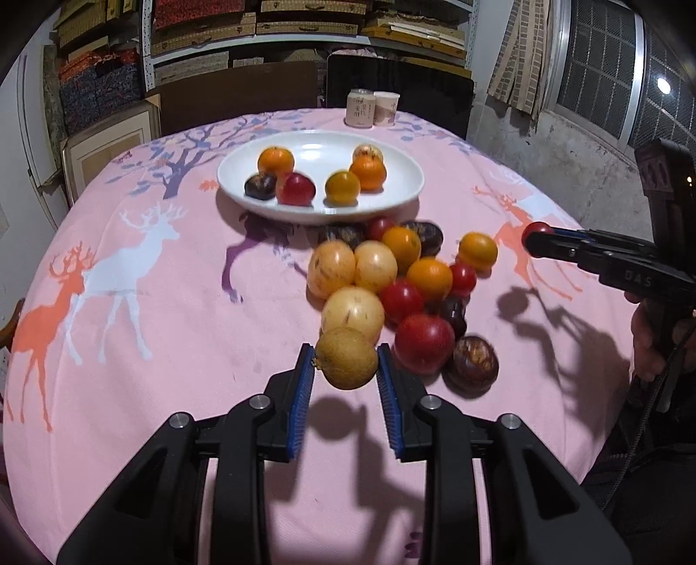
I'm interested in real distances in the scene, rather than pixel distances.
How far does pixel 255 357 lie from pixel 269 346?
0.49 inches

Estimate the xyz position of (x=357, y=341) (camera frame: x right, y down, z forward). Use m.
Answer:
(0.005, 0.023, 0.108)

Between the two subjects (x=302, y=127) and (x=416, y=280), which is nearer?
(x=416, y=280)

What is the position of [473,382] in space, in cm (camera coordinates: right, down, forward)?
(8.3, 6.1, 15.0)

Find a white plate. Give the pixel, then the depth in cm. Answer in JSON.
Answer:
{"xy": [391, 191], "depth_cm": 31.5}

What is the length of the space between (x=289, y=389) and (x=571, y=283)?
34.6 centimetres

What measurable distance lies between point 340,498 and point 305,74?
1.543m

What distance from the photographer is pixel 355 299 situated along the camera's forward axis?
0.550ft

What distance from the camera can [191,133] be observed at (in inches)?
19.34

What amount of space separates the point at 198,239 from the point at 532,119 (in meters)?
1.755

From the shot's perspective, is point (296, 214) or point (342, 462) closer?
point (342, 462)

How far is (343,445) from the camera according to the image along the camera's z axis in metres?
0.134

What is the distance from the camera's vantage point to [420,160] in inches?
16.61

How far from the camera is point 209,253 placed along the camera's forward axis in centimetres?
23.0

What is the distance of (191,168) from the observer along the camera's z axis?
0.353m

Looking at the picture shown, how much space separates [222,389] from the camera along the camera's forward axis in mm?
150

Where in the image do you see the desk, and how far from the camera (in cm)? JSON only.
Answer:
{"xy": [173, 347], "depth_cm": 16.1}

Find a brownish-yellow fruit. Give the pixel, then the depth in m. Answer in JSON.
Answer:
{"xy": [346, 364], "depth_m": 0.104}

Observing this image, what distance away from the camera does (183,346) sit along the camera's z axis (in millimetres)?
164

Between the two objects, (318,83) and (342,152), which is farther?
(318,83)
